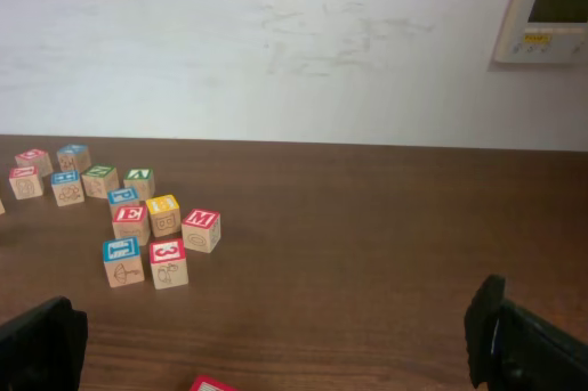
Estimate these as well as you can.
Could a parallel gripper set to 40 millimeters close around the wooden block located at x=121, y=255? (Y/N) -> Y
